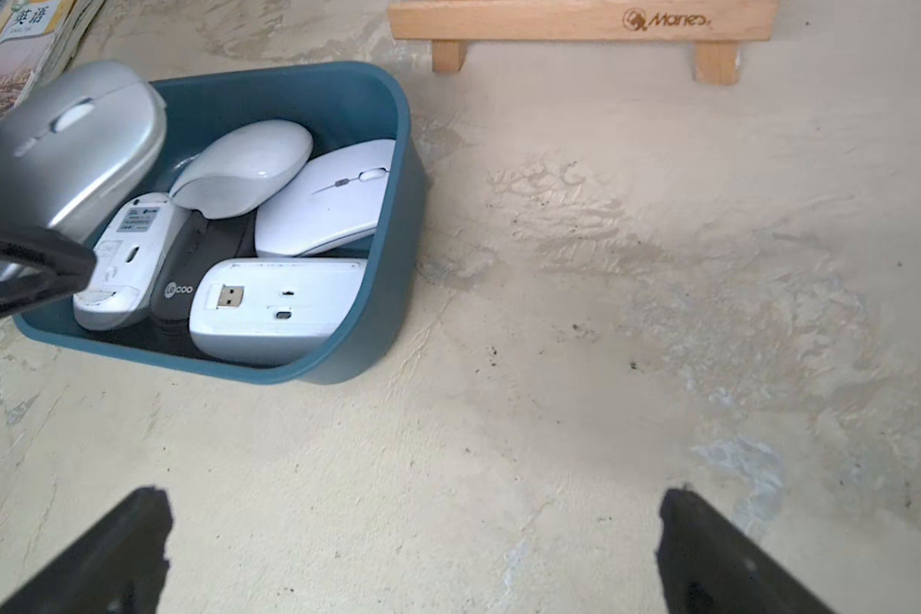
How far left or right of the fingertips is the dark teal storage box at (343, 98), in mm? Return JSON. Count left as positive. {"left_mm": 44}
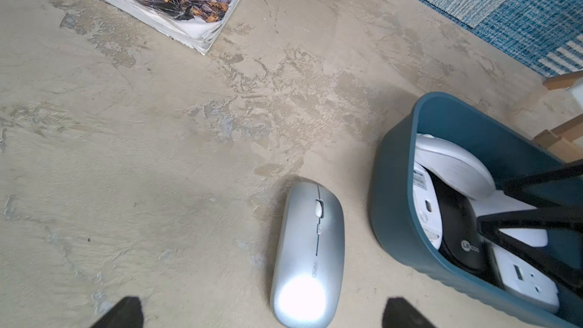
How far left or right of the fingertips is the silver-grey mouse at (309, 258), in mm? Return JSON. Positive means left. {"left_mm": -32}
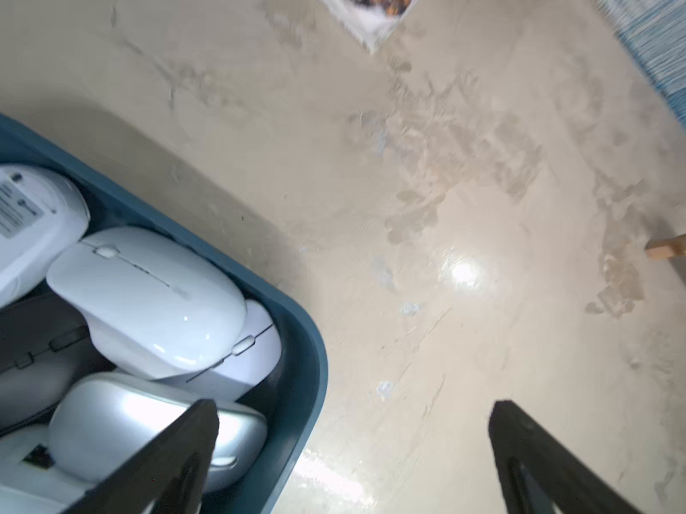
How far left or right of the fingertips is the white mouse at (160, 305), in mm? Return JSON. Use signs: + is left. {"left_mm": 105}
